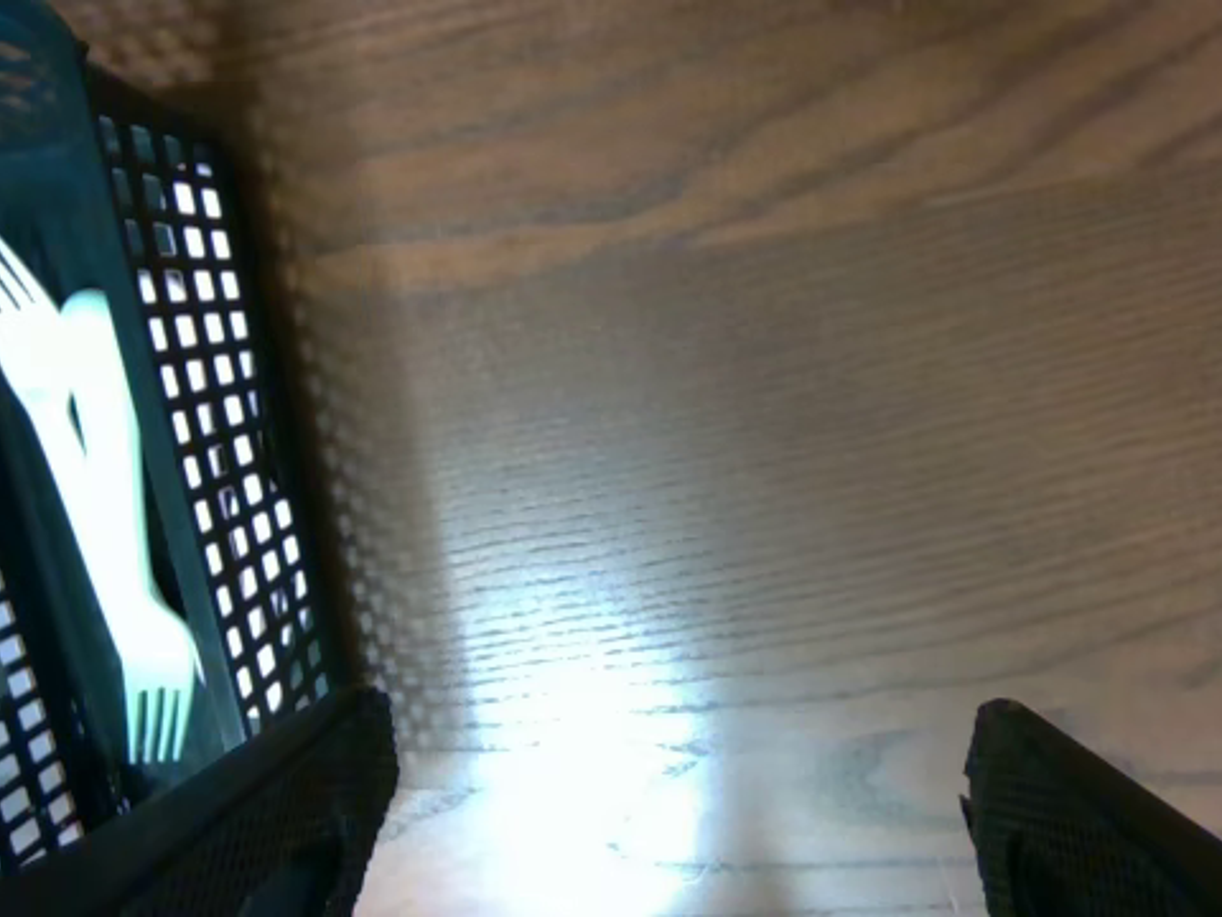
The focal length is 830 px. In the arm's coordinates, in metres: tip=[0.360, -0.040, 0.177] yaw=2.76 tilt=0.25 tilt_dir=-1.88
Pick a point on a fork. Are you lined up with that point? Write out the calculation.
Fork: pixel (57, 352)
Spot straight below the gripper: (689, 459)
Gap right in the image ≈ -0.211 m
Gap up in the image ≈ 0.036 m
Image right, in the arm's axes = (cos(yaw), sin(yaw)) = (cos(2.76), sin(2.76)) = (-0.928, 0.372)
Image up, in the arm's axes = (-sin(yaw), cos(yaw)) = (-0.372, -0.928)
Move = gap right × image right + gap up × image up = -0.211 × (-0.928, 0.372) + 0.036 × (-0.372, -0.928) = (0.182, -0.112) m
Target = tip + move = (0.360, -0.040) + (0.182, -0.112) = (0.542, -0.152) m
Distance to move = √(0.182² + (-0.112)²) = 0.214 m
Lined up (within 0.02 m)? 0.214 ≥ 0.02, so no
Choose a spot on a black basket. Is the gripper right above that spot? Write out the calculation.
Black basket: pixel (24, 151)
Spot straight below the gripper: (689, 459)
Gap right in the image ≈ -0.216 m
Gap up in the image ≈ 0.101 m
Image right, in the arm's axes = (cos(yaw), sin(yaw)) = (cos(2.76), sin(2.76)) = (-0.928, 0.372)
Image up, in the arm's axes = (-sin(yaw), cos(yaw)) = (-0.372, -0.928)
Move = gap right × image right + gap up × image up = -0.216 × (-0.928, 0.372) + 0.101 × (-0.372, -0.928) = (0.163, -0.174) m
Target = tip + move = (0.360, -0.040) + (0.163, -0.174) = (0.523, -0.214) m
Distance to move = √(0.163² + (-0.174)²) = 0.238 m
Lined up (within 0.02 m)? 0.238 ≥ 0.02, so no
